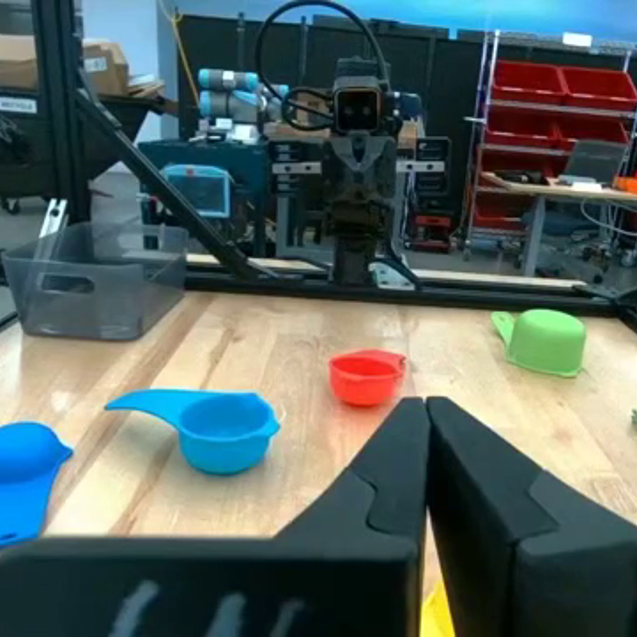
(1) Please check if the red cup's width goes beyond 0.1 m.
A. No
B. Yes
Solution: A.
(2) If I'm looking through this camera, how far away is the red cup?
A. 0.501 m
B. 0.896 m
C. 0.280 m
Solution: A.
